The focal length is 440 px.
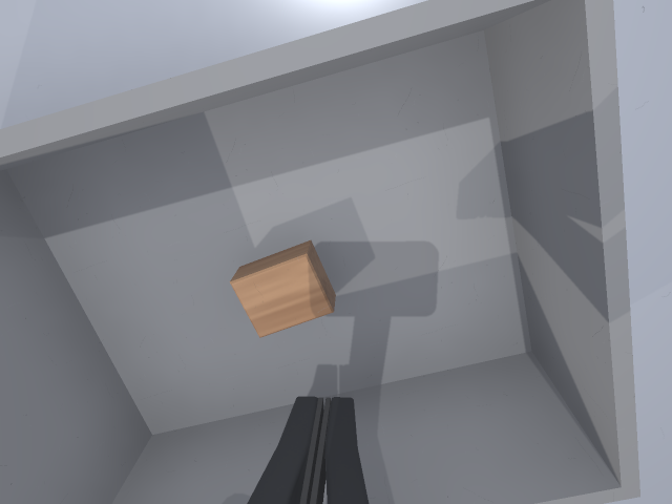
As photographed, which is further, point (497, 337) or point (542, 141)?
point (497, 337)

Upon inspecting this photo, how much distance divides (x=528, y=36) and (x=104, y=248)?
173 mm

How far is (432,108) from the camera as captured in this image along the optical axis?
161mm

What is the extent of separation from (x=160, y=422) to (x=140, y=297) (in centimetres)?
6.8

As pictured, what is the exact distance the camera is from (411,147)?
0.546 feet

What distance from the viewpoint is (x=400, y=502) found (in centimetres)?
14.6

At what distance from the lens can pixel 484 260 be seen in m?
0.181

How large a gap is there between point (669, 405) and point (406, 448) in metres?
0.141

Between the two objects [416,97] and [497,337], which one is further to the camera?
[497,337]

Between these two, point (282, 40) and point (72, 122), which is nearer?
point (72, 122)

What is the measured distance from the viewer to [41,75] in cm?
16.7

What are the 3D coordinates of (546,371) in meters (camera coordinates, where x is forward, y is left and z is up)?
(0.179, -0.088, -0.050)

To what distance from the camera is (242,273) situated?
6.92 inches

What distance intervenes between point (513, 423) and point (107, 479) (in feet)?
0.545

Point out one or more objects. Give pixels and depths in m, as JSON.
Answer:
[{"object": "block", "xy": [285, 289], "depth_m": 0.171}, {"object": "bin", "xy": [405, 221], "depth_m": 0.177}]

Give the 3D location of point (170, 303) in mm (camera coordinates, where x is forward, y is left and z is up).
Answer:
(195, 72, -23)

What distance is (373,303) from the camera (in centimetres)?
19.1

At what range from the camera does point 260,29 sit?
0.517 feet
